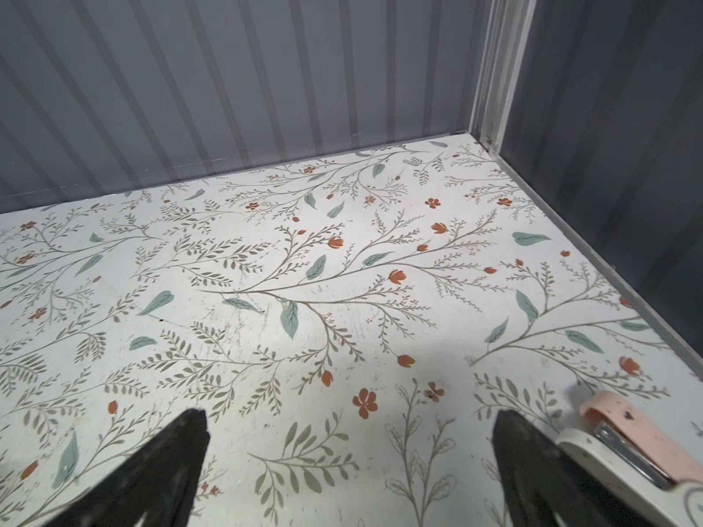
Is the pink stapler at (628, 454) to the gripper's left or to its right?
right
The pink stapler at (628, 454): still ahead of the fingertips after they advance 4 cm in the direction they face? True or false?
false
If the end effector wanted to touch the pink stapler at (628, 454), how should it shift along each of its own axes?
13.7 cm to the right; 5.8 cm down; 2.5 cm forward
